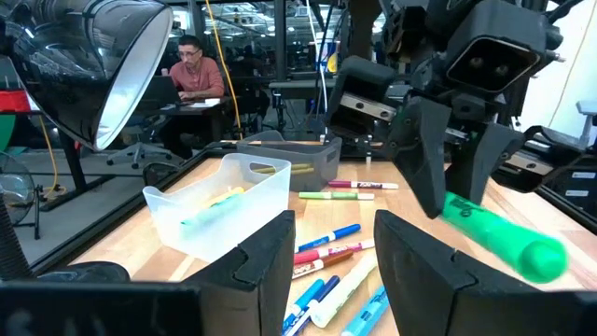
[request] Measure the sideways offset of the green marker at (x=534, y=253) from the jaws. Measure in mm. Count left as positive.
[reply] -74
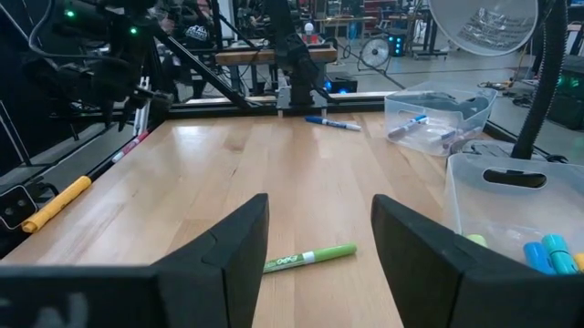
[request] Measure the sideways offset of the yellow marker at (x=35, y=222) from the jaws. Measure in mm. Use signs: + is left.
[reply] +340
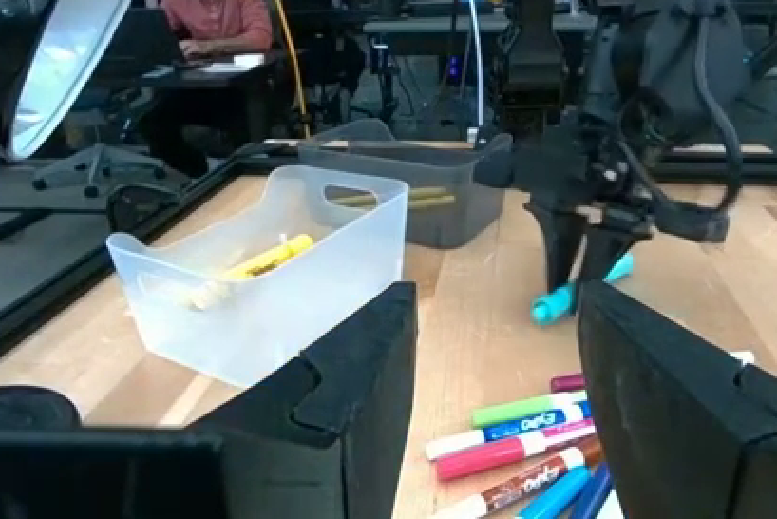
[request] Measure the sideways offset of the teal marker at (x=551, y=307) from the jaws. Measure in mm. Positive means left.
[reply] -79
